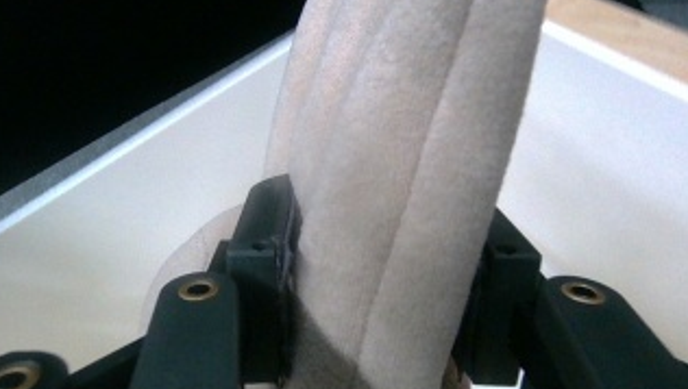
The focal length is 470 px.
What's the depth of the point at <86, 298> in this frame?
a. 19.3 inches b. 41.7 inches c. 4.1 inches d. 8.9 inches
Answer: d.
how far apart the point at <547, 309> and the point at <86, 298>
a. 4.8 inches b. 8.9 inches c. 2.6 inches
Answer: b.
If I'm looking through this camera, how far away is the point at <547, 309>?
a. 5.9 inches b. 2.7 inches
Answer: b.
